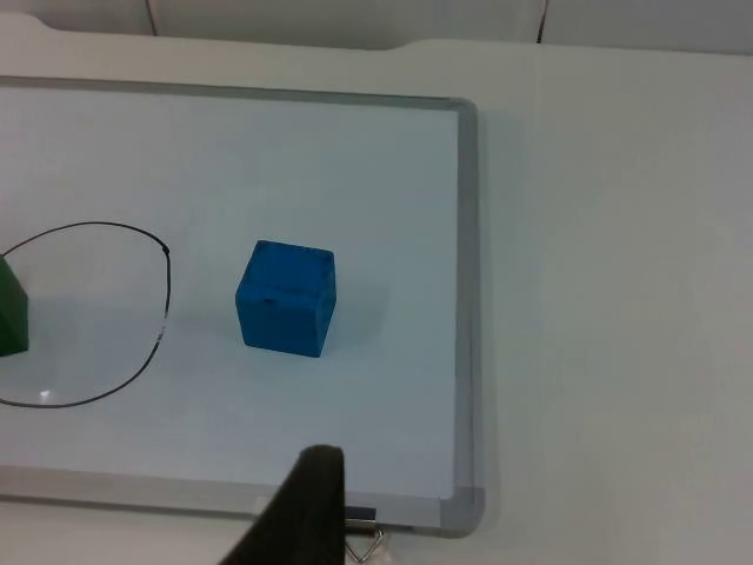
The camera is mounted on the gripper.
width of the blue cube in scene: 6.3 centimeters
